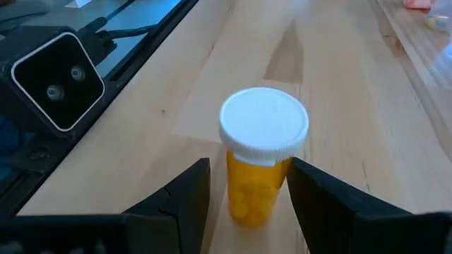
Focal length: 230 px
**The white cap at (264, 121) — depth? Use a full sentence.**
The camera is separated from the white cap at (264, 121) by 0.067 m.

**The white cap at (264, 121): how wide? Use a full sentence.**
The width across the white cap at (264, 121) works out to 0.025 m.

